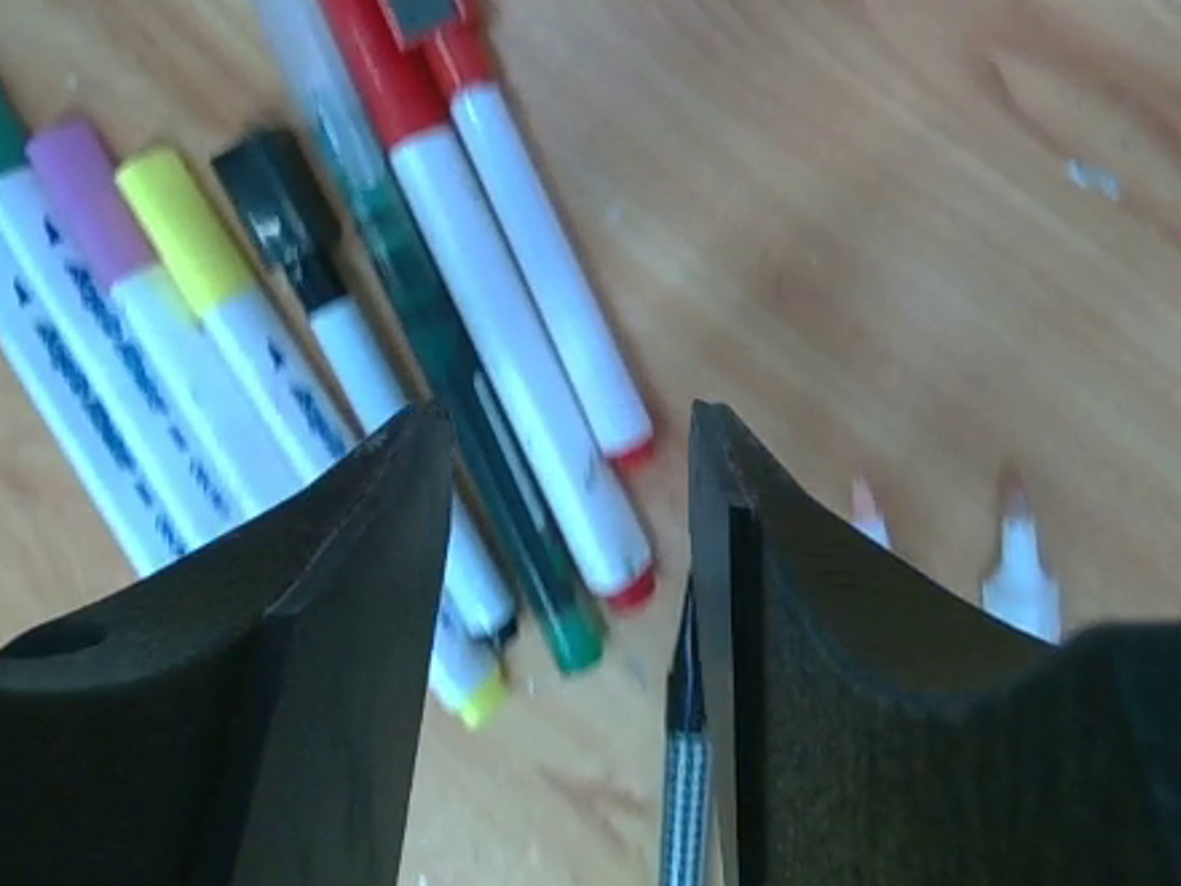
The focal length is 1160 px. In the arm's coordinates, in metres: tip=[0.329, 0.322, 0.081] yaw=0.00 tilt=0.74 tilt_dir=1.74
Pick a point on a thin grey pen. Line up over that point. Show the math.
Thin grey pen: at (684, 796)
Spot straight below the gripper: (628, 348)
Gap right in the image ~ 0.010 m
Gap up in the image ~ -0.089 m
Image right, in the arm's axes = (cos(yaw), sin(yaw)) = (cos(0.00), sin(0.00)) = (1.000, 0.000)
Image up, in the arm's axes = (-sin(yaw), cos(yaw)) = (0.000, 1.000)
Move = gap right * image right + gap up * image up = 0.010 * (1.000, 0.000) + (-0.089) * (0.000, 1.000) = (0.010, -0.089) m
Target = tip + move = (0.329, 0.322) + (0.010, -0.089) = (0.339, 0.233) m
Length of the move = sqrt(0.010**2 + (-0.089)**2) = 0.090 m
Lined up before the move (within 0.02 m)? 0.090 >= 0.02, so no
